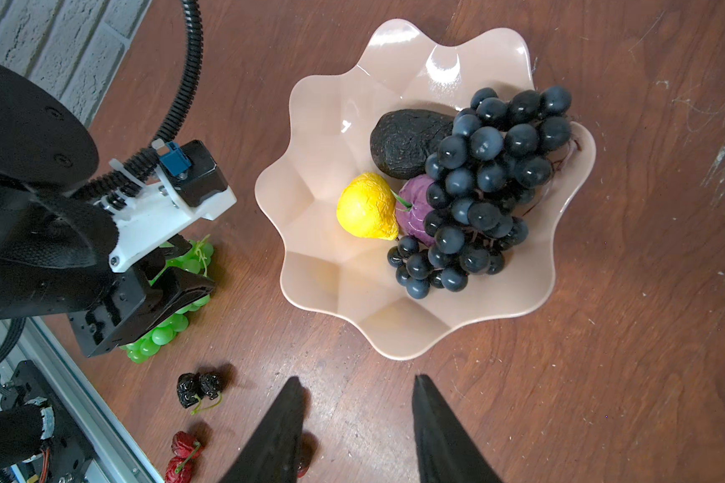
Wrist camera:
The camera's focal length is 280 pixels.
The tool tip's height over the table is 17.8 centimetres.
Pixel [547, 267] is 6.3 centimetres above the table.
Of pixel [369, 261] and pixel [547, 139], pixel [369, 261] is lower.
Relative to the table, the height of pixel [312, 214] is 3.2 centimetres.
